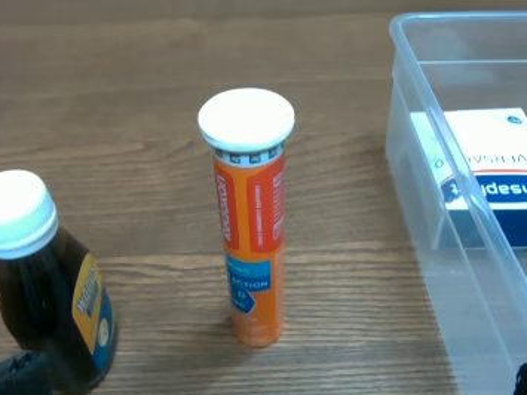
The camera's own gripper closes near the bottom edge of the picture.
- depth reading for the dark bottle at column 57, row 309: 19.6 cm.
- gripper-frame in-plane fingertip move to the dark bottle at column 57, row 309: Left: 9.1 cm, down: 5.1 cm.
